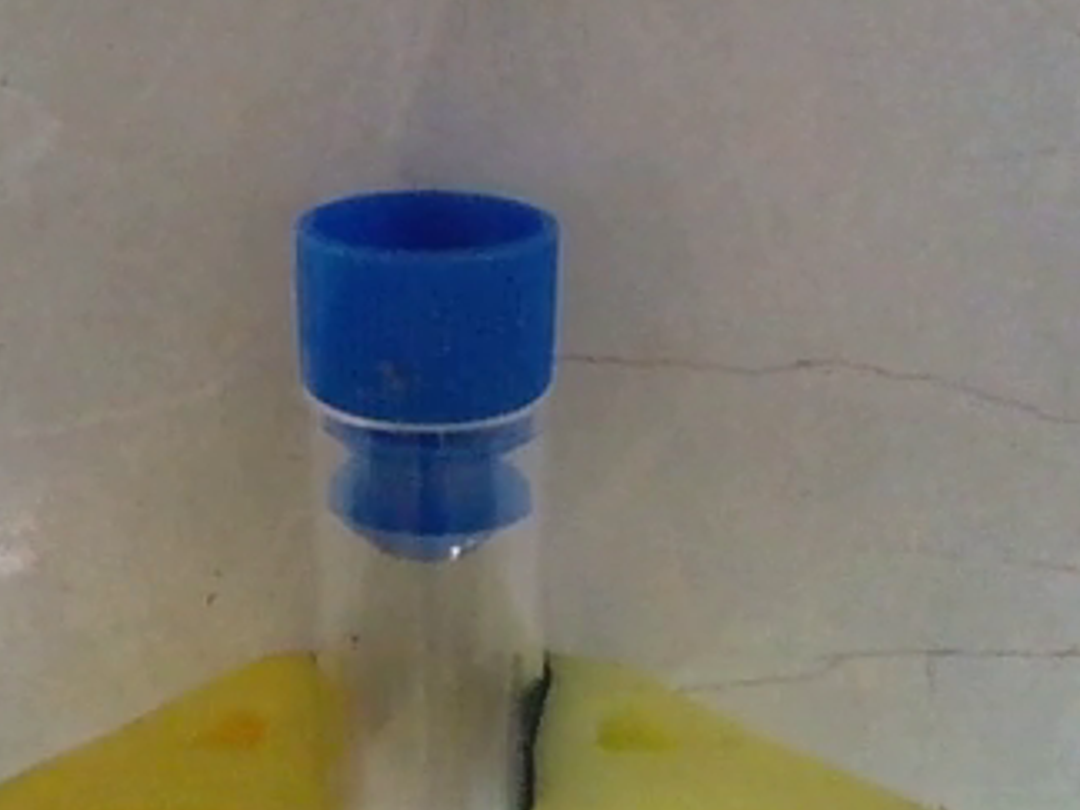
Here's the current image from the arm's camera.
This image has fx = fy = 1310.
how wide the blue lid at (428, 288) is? 0.015 meters
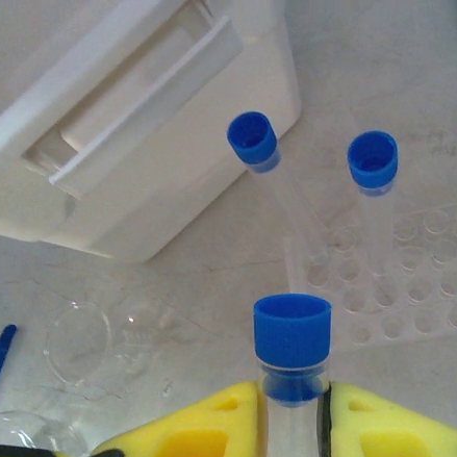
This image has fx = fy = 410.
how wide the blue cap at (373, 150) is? 0.015 meters
